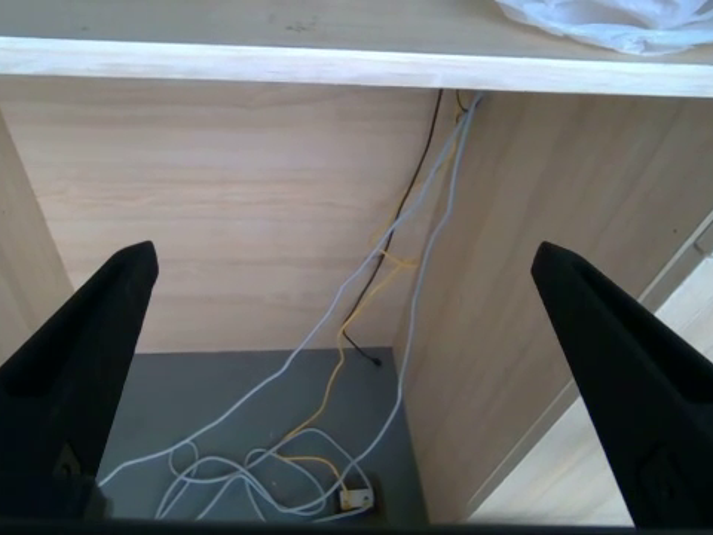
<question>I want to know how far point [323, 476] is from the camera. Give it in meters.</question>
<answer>about 1.046 m</answer>
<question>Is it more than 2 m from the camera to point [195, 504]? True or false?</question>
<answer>false</answer>
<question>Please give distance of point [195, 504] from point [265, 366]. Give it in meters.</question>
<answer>about 0.334 m</answer>
